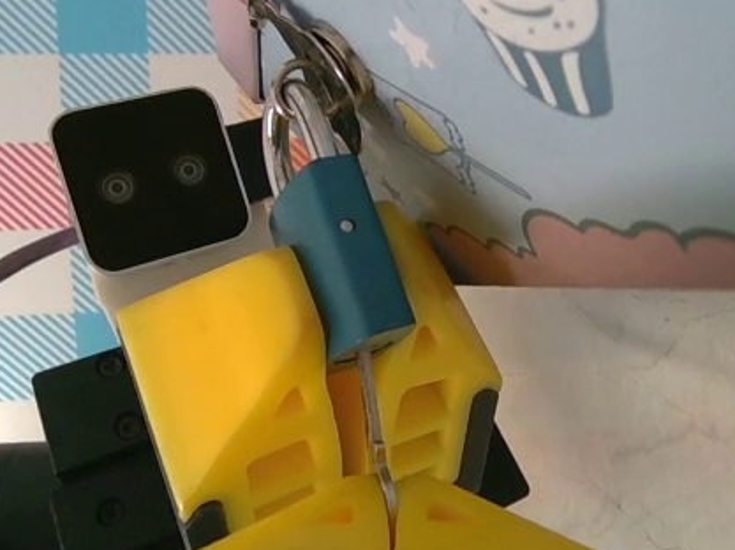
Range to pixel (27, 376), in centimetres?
71.7 centimetres
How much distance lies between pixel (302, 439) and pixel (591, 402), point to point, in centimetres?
23.7 centimetres
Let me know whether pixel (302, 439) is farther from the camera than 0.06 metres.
yes
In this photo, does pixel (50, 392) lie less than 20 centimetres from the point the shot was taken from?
yes
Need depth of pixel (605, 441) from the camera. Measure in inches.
11.5 inches
